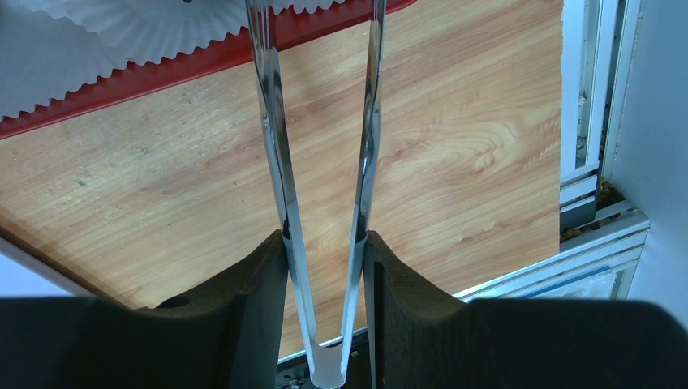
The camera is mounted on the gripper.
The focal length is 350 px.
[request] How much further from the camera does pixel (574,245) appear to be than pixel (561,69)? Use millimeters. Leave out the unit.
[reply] 144
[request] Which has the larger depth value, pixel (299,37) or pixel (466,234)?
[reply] pixel (466,234)
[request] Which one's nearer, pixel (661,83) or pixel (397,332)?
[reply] pixel (397,332)
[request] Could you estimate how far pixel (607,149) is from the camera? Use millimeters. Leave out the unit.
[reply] 309
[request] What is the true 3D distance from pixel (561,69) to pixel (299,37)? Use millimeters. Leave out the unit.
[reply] 155
